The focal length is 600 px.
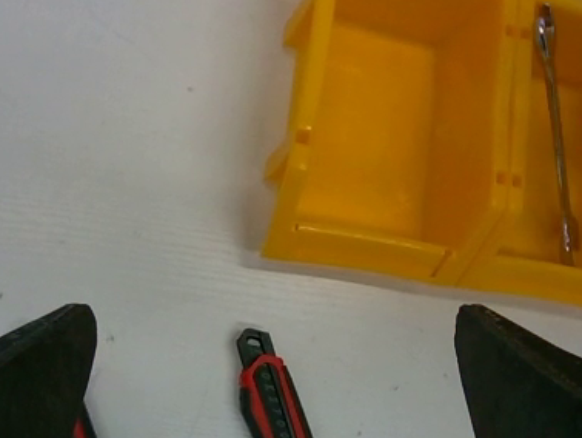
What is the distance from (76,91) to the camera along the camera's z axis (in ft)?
1.139

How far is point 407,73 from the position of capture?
406mm

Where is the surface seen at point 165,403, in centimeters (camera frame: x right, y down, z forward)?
(-7.0, 10.2, 33.0)

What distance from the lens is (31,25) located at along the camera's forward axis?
347 millimetres

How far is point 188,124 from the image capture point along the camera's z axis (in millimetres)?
362

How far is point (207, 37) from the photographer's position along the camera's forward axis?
374 millimetres

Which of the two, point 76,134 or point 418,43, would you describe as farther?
point 418,43

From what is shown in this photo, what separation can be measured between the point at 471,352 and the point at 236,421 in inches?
9.13

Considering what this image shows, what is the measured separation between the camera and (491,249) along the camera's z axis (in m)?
0.340

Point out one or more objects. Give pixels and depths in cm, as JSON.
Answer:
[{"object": "silver wrench", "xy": [556, 127], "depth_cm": 41.8}]

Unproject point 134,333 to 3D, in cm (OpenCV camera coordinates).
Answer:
(-8.7, 6.4, 33.2)

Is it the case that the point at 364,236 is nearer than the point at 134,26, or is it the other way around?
the point at 364,236

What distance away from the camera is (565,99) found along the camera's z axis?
0.439 m

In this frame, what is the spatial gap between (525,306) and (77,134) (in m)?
0.306

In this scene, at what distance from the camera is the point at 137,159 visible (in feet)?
1.148

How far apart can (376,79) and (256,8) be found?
0.293 feet

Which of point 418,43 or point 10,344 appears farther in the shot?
point 418,43
